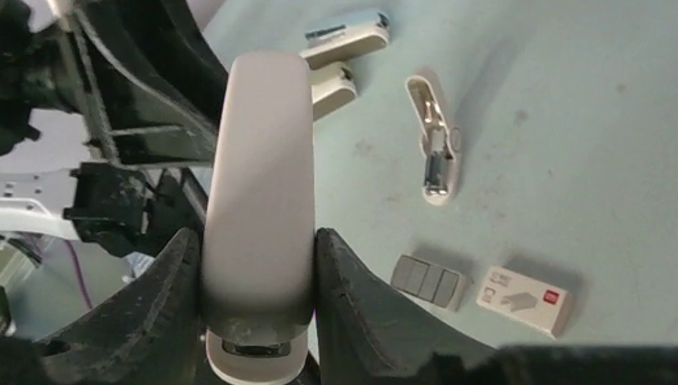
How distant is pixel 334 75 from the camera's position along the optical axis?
571 mm

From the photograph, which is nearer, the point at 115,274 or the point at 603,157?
the point at 603,157

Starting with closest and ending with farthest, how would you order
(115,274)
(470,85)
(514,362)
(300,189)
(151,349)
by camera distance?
(514,362), (151,349), (300,189), (470,85), (115,274)

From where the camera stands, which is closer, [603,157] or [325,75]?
[603,157]

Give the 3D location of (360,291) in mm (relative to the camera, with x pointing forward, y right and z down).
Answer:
(99, 3, 17)

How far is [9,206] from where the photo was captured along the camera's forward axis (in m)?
0.521

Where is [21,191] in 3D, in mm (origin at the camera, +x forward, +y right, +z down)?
(532, -323, -1)

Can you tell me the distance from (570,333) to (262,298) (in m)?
0.326

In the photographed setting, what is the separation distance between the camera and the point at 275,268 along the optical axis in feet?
0.423

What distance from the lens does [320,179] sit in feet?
1.877

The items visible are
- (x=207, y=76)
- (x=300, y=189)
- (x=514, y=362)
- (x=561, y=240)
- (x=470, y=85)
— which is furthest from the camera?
(x=470, y=85)

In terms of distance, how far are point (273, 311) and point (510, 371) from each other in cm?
9.6

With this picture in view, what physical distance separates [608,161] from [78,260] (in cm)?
68.5

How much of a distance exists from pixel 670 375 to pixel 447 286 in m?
0.419

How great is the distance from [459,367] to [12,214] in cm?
58.6

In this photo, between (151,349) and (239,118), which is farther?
(239,118)

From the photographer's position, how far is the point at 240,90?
16.3 cm

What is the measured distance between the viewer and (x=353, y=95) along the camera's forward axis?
0.573 m

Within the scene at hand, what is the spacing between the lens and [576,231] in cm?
41.6

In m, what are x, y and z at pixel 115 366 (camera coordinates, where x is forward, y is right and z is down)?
(0.059, -0.024, 0.019)

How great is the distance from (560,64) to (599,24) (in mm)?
41

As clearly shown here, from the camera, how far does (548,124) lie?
1.492ft

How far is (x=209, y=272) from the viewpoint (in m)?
0.126
